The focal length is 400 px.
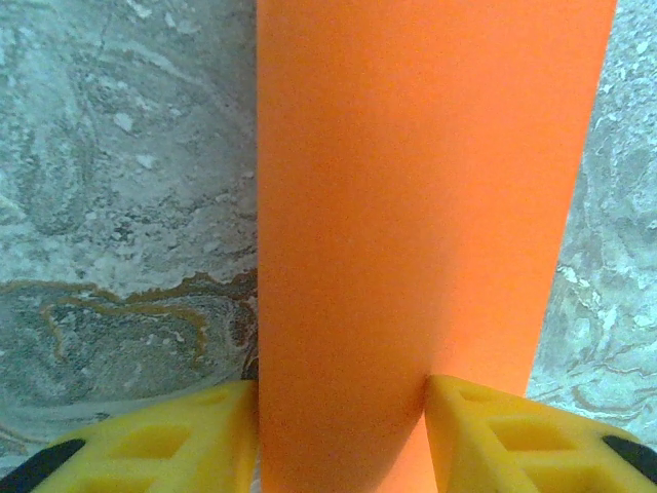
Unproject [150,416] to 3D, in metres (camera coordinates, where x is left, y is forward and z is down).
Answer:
(0.033, 0.072, 0.030)

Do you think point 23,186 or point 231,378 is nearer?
point 23,186

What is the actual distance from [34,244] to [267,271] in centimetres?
3.9

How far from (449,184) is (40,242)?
74mm

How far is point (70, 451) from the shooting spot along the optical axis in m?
0.061

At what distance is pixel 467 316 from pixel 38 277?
0.087 metres

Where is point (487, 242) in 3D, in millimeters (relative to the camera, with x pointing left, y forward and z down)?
(-35, 91, -1)

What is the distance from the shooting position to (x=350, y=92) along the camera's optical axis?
6.8cm

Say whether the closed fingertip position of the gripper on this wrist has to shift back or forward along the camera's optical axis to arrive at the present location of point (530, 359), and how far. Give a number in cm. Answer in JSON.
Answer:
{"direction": "forward", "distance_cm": 2.5}

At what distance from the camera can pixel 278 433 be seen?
8.7 cm

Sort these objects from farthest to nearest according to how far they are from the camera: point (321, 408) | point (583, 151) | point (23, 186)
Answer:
point (583, 151) > point (321, 408) > point (23, 186)

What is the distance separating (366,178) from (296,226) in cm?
1.5

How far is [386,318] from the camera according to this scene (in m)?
0.083

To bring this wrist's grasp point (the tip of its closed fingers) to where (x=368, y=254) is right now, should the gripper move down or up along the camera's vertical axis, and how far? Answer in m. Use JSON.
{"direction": "up", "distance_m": 0.034}

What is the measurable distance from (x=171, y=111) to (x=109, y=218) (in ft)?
0.070

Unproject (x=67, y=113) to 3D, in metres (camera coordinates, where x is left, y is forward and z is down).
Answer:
(0.042, 0.062, -0.021)

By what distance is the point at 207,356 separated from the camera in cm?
8.5

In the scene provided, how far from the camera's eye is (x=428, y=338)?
0.089 m

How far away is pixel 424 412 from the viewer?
0.316 ft

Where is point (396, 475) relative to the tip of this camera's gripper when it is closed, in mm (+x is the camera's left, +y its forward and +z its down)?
(-14, 5, 21)

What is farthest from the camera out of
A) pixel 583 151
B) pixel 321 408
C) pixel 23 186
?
pixel 583 151

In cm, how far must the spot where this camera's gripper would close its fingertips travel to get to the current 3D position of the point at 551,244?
6.8

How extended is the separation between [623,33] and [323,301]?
0.099 m

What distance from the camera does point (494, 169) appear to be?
85 mm

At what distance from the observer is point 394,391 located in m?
0.089

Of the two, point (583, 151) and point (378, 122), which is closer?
point (378, 122)
